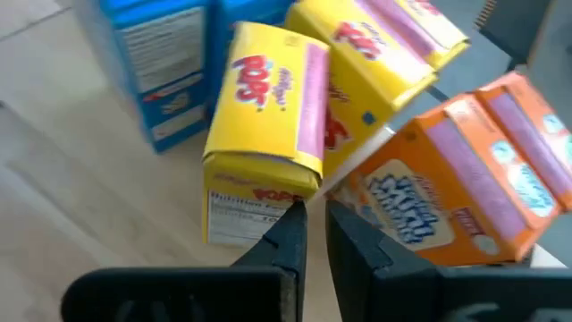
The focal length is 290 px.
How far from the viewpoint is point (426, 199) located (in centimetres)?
13.7

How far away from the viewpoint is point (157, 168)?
215mm

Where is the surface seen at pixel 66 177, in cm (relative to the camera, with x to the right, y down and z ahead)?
(-18.4, 1.3, 23.5)

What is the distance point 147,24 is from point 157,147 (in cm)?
10.9

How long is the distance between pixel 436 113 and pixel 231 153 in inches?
3.71

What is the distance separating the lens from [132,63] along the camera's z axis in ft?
0.42

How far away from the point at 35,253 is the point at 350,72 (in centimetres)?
25.2

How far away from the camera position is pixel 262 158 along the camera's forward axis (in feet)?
0.32

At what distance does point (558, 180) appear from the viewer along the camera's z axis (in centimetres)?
13.3

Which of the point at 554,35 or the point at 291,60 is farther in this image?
the point at 554,35

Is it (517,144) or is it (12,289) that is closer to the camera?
(517,144)

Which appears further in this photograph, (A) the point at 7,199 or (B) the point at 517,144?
(A) the point at 7,199

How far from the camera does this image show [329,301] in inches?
8.23

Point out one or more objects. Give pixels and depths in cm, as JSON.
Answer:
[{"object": "orange box", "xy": [465, 179], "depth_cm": 12.3}, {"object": "yellow box", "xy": [264, 116], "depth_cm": 10.0}]

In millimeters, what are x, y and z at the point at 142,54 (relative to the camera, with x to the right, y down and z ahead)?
(-65, -47, 126)

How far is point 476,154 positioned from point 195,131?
0.19 m

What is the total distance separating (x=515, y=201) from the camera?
4.77 inches

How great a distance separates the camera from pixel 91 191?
0.773 ft
